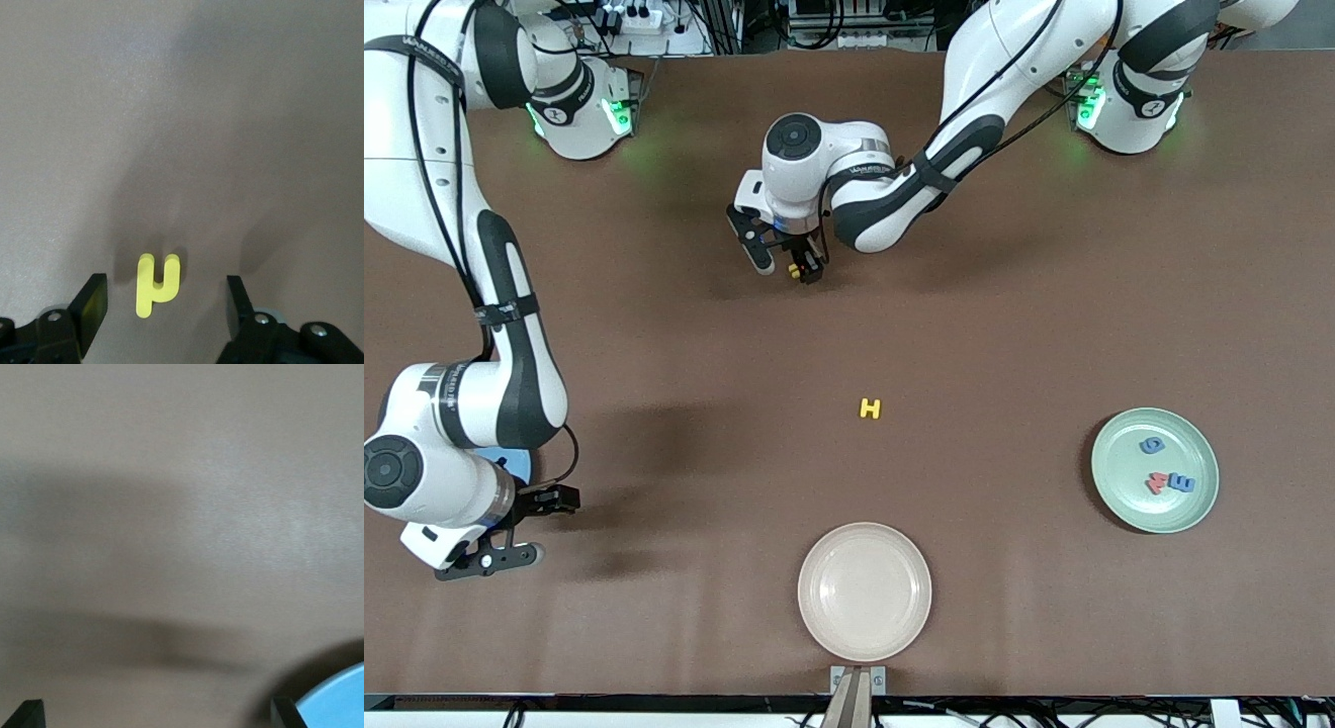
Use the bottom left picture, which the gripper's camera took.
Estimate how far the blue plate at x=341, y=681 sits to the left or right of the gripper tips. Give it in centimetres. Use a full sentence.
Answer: The horizontal offset in the image from the tool tip to the blue plate at x=341, y=681 is 9.6 cm right.
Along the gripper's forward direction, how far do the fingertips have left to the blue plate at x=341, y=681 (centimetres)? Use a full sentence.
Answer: The fingertips would draw level with the blue plate at x=341, y=681 after a forward move of 4.1 cm.
